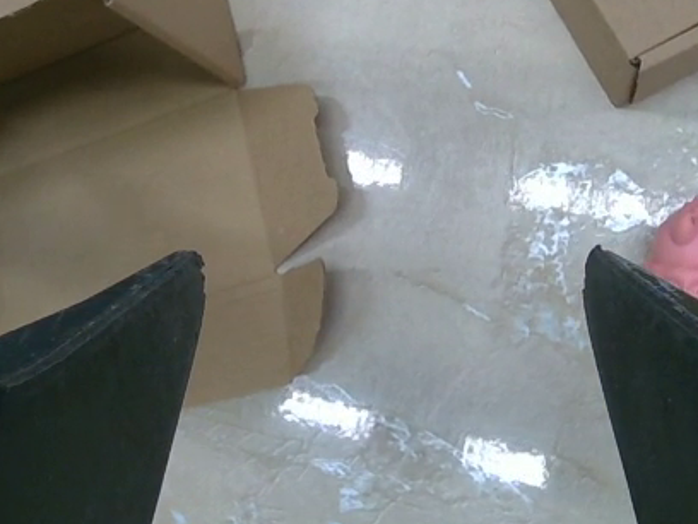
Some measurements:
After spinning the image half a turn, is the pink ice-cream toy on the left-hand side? yes
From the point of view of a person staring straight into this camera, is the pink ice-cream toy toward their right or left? left
